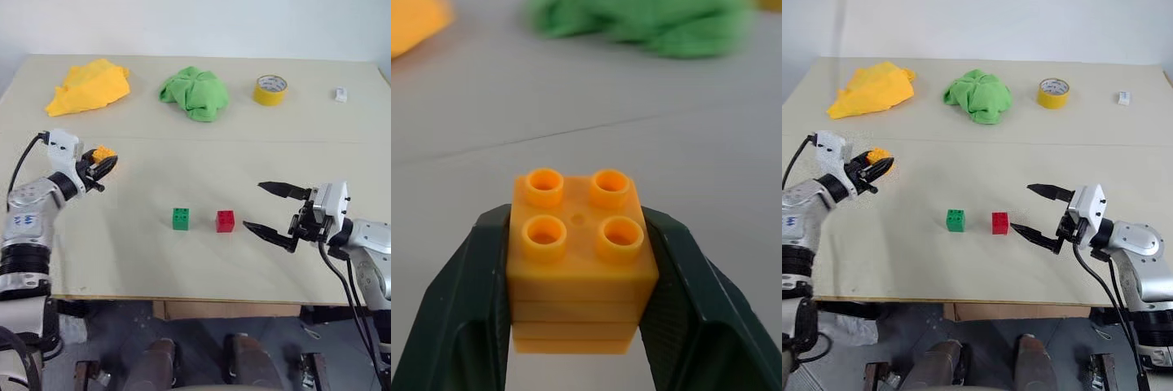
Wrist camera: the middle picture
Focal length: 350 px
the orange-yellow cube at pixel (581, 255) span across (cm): 3.1
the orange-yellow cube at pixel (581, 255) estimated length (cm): 4.5
